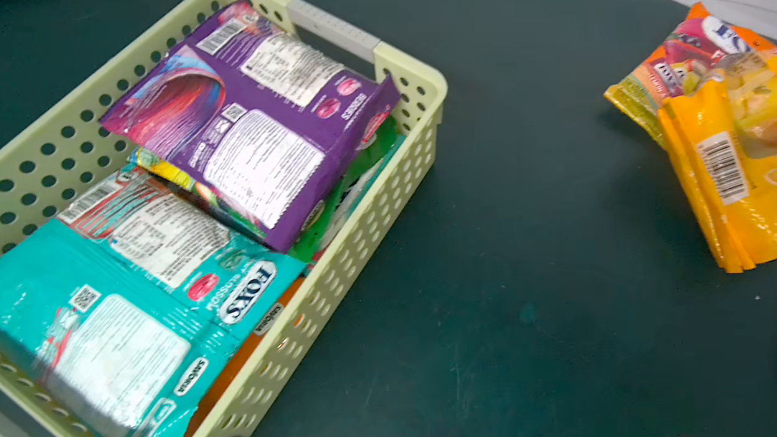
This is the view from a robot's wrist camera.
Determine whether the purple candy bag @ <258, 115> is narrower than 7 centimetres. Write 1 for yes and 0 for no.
0
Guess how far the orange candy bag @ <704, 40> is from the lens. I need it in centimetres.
~40.3 centimetres
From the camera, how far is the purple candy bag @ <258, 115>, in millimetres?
~293 millimetres
